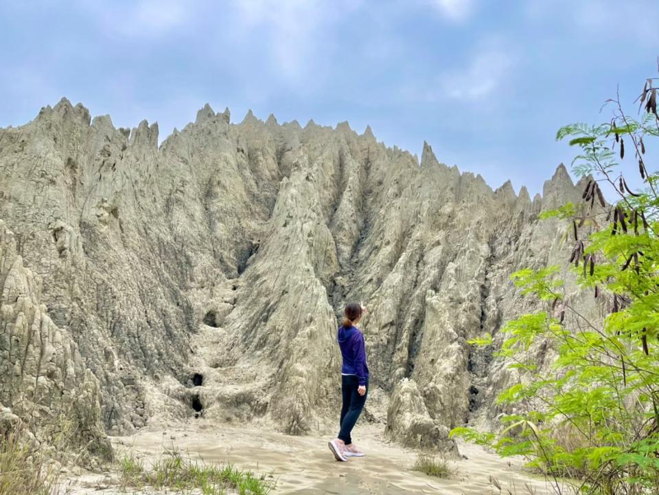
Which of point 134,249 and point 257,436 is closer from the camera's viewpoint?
point 257,436

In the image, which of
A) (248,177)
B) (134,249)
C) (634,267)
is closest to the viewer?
(634,267)

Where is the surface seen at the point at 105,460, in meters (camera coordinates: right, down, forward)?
(-2.69, 2.56, 6.41)

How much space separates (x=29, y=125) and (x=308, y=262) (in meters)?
8.73

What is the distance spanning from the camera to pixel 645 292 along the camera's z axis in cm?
443

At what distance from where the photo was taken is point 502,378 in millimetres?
14359

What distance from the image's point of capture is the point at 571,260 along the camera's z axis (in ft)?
12.8

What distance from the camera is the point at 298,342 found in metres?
13.3

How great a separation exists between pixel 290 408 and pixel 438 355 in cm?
529

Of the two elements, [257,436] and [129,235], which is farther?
[129,235]

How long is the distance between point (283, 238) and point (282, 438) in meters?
8.68

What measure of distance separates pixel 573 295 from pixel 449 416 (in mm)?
4905

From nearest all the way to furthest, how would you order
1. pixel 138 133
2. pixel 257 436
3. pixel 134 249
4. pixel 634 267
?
1. pixel 634 267
2. pixel 257 436
3. pixel 134 249
4. pixel 138 133

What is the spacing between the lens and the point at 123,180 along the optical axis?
15.9 metres

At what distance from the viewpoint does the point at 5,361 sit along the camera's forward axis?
23.4 ft

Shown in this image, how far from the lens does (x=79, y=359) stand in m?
8.45

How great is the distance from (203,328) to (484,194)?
12382 millimetres

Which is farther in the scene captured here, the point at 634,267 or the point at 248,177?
the point at 248,177

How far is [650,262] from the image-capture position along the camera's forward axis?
4500 millimetres

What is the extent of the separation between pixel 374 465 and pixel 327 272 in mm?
12491

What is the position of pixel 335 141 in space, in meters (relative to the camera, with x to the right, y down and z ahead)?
(0.27, -4.99, 25.12)

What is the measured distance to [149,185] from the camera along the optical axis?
56.9 feet

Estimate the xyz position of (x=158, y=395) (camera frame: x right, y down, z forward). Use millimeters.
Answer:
(-3856, 3344, 12062)
